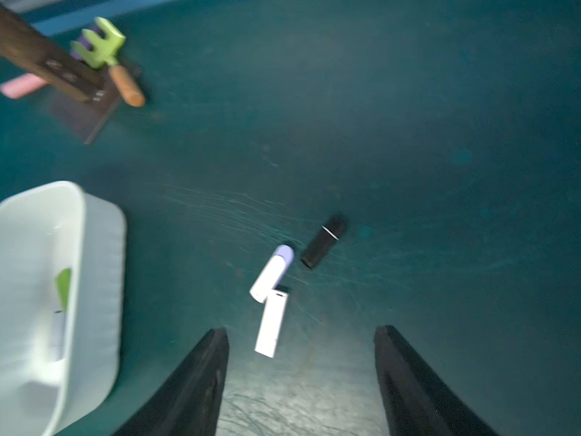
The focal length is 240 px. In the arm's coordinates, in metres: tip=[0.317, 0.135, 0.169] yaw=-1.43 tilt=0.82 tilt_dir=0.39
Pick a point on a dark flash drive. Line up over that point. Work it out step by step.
Dark flash drive: pixel (330, 232)
Spot straight below the gripper: (337, 317)
Error right in the image ~ -0.003 m
Error up in the image ~ 0.077 m
Image right, in the arm's axes = (cos(yaw), sin(yaw)) = (cos(-1.43), sin(-1.43)) = (0.140, -0.990)
Image up, in the arm's axes = (-sin(yaw), cos(yaw)) = (0.990, 0.140)
Move = error right * image right + error up * image up = -0.003 * (0.140, -0.990) + 0.077 * (0.990, 0.140) = (0.076, 0.014) m
Goal = tip + move = (0.317, 0.135) + (0.076, 0.014) = (0.393, 0.149) m
Length of the move = sqrt(0.076**2 + 0.014**2) = 0.077 m
Already lined up (within 0.02 m)? 0.077 >= 0.02, so no
